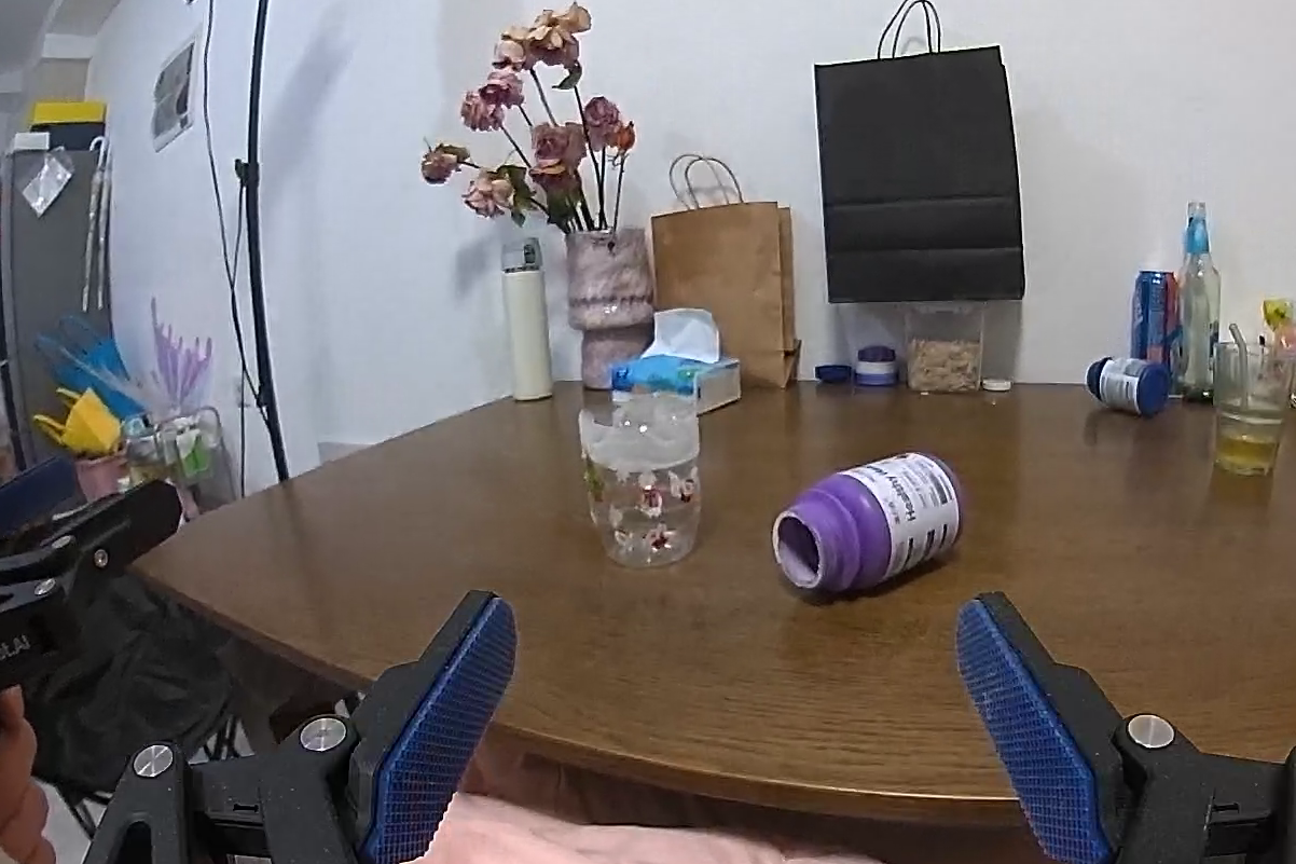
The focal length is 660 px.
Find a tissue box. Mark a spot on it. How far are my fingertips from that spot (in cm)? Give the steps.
Where the fingertips would meet: at (742, 597), depth ≈ 12.9 cm
Tissue box: at (689, 371), depth ≈ 77.7 cm
Forward = object depth - fingertip depth = 77.7 - 12.9 = 64.8 cm
Right of the fingertips ≈ -5.7 cm
Down from the fingertips ≈ -8.8 cm
Straight-line distance = √(forward² + right² + down²) = √(64.8² + (-5.7)² + (-8.8)²) = 65.6 cm
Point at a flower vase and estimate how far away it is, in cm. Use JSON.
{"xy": [611, 293], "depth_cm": 94.5}
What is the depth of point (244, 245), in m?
1.366
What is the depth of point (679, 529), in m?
0.388
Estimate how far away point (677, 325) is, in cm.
84.2
